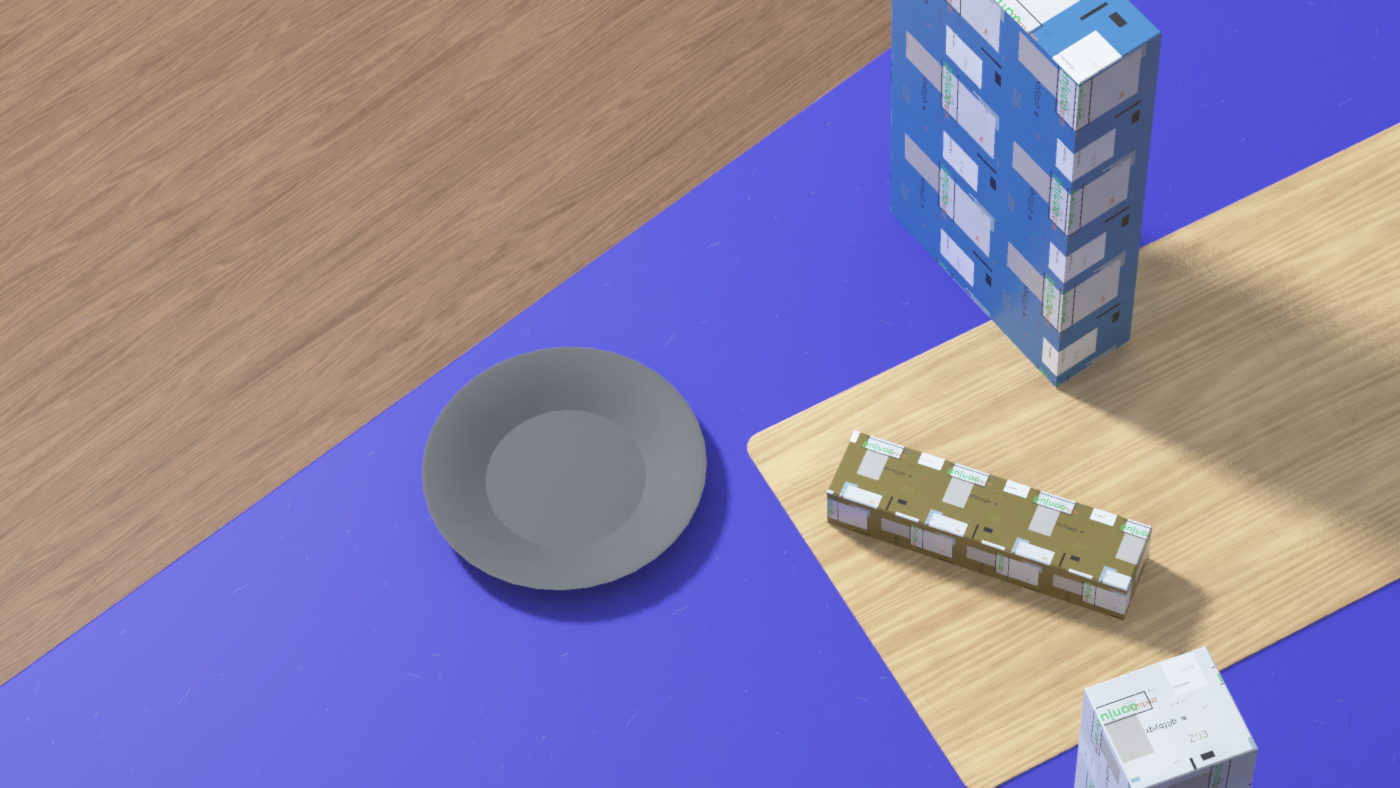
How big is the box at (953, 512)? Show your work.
Real span ≈ 19.6 cm
Edges: (835, 473), (1141, 574)
Span in pixels = √((1141 − 835)² + (574 − 473)²) = 322 px
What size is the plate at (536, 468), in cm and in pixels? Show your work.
Real span ≈ 17.6 cm
Edges: (422, 468), (705, 468)
Span in pixels = 705 − 422 = 283 px
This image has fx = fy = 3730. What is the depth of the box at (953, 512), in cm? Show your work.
Depth = focal length × real span ÷ span in pixels = 3730 × 19.6 ÷ 322 = 227.0 cm
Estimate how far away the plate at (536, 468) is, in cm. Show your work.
Depth = focal length × real span ÷ span in pixels = 3730 × 17.6 ÷ 283 = 232.0 cm
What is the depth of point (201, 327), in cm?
339.8
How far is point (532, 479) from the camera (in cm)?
233.1
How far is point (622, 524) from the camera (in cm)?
231.1
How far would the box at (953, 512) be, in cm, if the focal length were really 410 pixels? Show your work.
Depth = focal length × real span ÷ span in pixels = 410 × 19.6 ÷ 322 = 25.0 cm
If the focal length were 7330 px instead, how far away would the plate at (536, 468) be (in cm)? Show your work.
Depth = focal length × real span ÷ span in pixels = 7330 × 17.6 ÷ 283 = 455.9 cm
